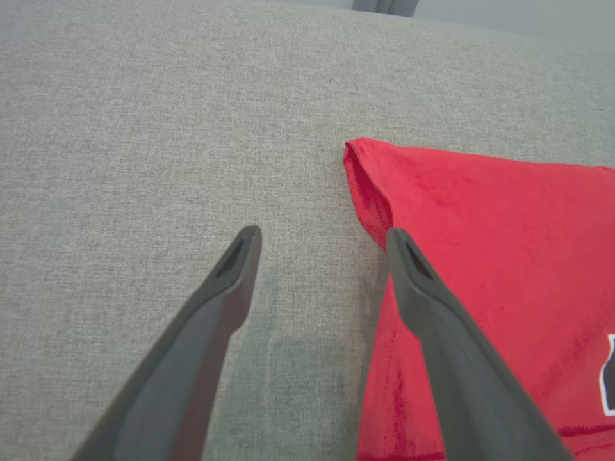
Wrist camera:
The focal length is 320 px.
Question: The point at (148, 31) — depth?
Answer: roughly 22 centimeters

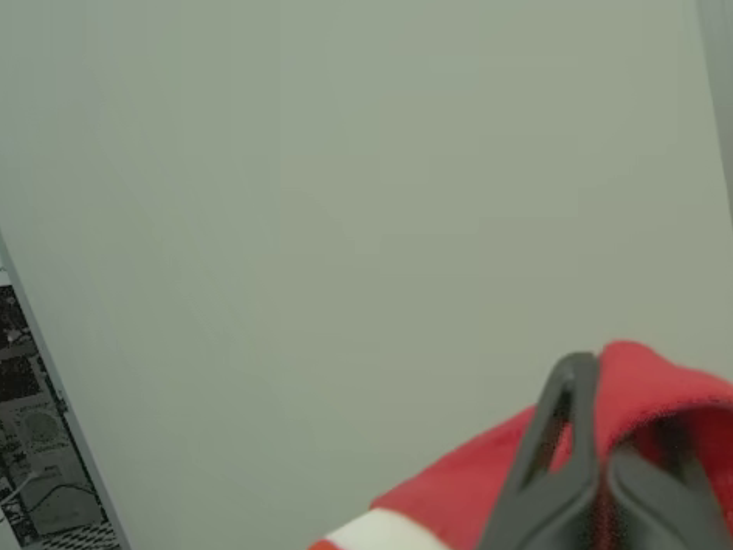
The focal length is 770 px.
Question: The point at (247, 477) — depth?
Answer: roughly 96 centimeters

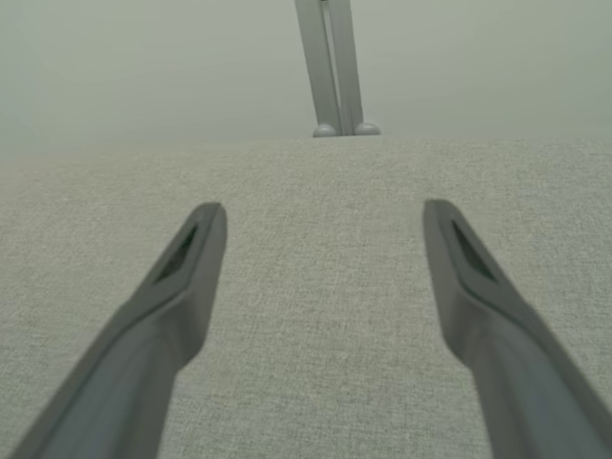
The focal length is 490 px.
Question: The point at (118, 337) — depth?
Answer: roughly 8 centimeters

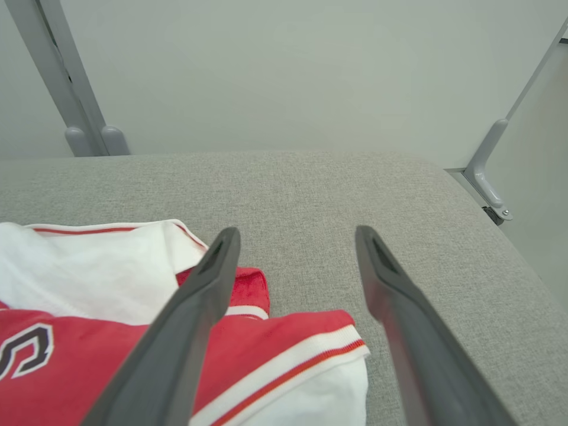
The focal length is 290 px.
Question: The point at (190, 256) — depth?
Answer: roughly 19 centimeters

